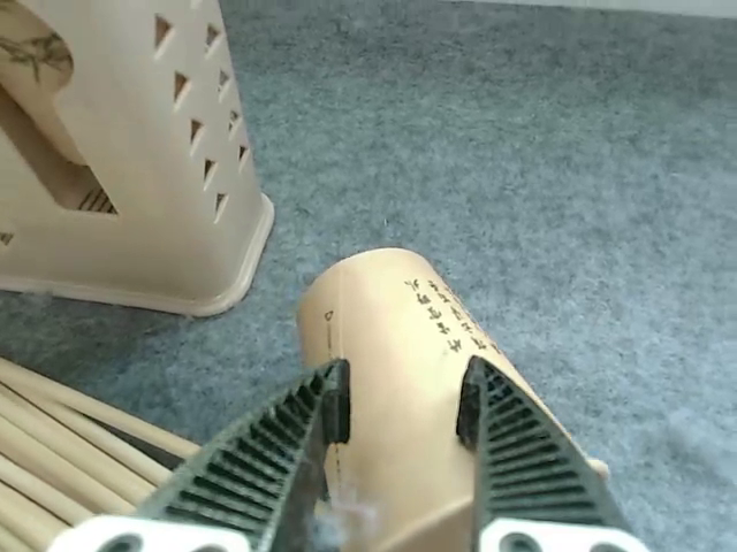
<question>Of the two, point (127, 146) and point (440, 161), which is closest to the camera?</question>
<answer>Point (127, 146).</answer>
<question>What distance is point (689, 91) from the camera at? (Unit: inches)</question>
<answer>12 in.</answer>
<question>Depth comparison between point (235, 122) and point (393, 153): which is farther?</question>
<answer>Point (393, 153).</answer>
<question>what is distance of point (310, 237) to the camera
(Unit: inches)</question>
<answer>10 in.</answer>
